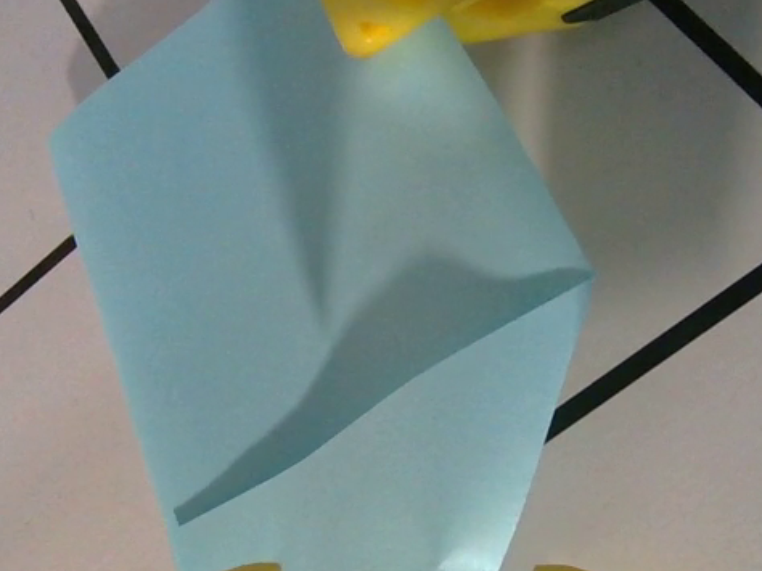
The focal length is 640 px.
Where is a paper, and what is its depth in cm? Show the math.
Position in the image: (340, 272)
Endpoints: (136, 425), (587, 286)
Apparent size = √((587 − 136)² + (425 − 286)²) = 472 px
Physical size ≈ 9.8 cm
Depth = focal length × physical size / apparent size = 640 × 9.8 / 472 = 13.3 cm
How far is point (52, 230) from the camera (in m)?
0.15
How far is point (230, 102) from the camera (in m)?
0.14
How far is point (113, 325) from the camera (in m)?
0.14
